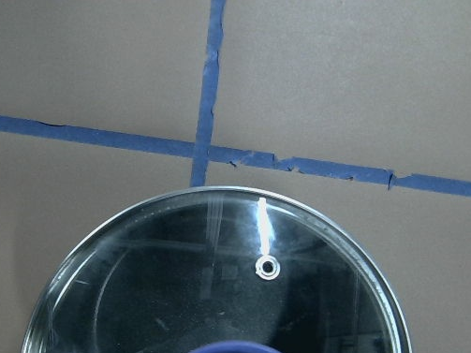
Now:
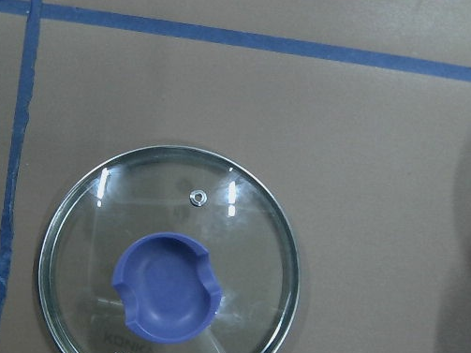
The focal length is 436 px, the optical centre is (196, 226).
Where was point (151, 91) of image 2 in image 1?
out of view
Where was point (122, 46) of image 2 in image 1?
out of view
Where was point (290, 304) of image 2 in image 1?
out of view
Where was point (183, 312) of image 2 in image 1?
out of view
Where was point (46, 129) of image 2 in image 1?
out of view
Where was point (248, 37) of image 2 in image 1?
out of view
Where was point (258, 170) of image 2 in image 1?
out of view
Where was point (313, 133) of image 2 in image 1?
out of view
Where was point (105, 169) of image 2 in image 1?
out of view
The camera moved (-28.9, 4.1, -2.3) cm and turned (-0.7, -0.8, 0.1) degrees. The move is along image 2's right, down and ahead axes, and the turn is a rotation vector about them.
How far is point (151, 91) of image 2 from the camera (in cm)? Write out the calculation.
In image 1: out of view, so can't triangulate
Depth by eye ≈ 29.3 cm
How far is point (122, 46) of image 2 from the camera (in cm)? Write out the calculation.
In image 1: out of view, so can't triangulate
Depth by eye ≈ 29.1 cm
